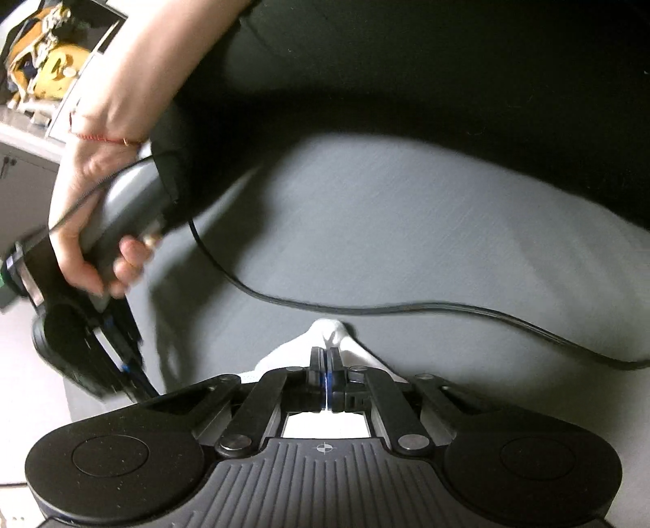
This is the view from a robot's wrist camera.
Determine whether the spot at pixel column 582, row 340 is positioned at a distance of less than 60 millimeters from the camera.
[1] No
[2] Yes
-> 1
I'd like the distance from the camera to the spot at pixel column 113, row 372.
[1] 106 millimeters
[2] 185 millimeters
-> 2
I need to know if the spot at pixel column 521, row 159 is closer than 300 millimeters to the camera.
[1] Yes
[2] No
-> 1
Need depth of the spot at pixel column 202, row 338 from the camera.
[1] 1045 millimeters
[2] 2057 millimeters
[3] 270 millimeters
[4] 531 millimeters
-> 3
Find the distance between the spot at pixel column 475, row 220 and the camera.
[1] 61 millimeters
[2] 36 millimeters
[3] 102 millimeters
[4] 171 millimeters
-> 4
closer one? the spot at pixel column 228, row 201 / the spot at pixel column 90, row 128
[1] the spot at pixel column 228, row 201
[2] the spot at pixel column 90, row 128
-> 2
